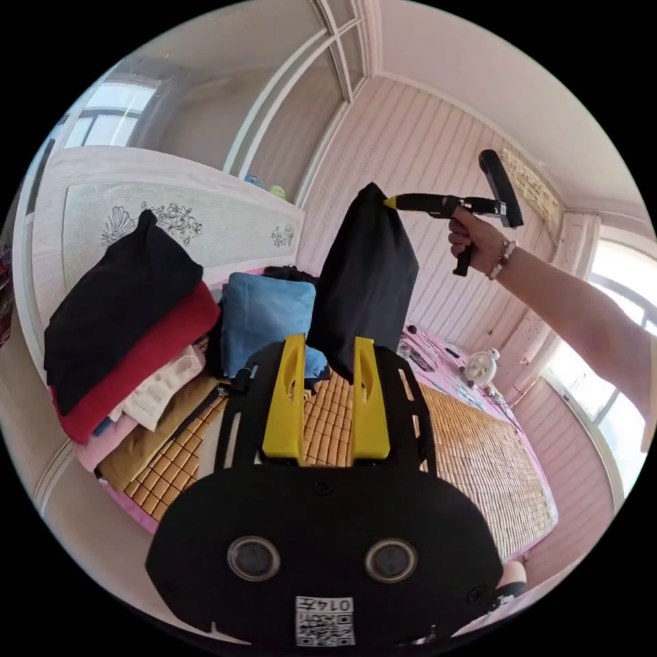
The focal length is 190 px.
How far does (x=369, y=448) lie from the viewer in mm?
61

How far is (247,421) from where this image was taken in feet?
0.222

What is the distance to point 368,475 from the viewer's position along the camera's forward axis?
0.158ft

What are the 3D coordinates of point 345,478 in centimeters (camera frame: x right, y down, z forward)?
(0.4, 4.2, 4.7)

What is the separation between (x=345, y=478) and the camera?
0.048 metres

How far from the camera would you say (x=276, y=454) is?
5.9 cm

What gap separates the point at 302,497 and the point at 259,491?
13mm

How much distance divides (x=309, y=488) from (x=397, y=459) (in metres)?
0.032

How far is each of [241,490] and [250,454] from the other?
0.016 m

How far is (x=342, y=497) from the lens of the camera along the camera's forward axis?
0.043m

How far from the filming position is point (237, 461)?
0.054 metres

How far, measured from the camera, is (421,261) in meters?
1.657

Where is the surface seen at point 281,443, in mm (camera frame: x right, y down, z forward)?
(-18, 39, 61)

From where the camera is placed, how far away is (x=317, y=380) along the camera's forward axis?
63.4cm

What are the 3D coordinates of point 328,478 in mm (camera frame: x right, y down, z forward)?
(-1, 43, 48)
